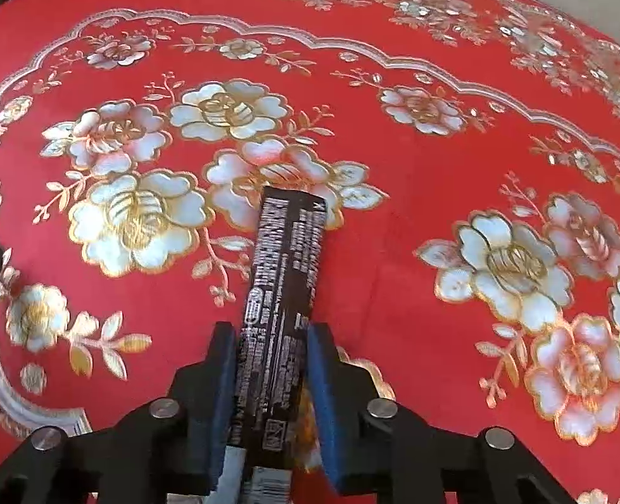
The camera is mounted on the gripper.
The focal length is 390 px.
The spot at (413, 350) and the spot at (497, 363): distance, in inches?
1.4 inches

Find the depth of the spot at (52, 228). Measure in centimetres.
14.3 centimetres

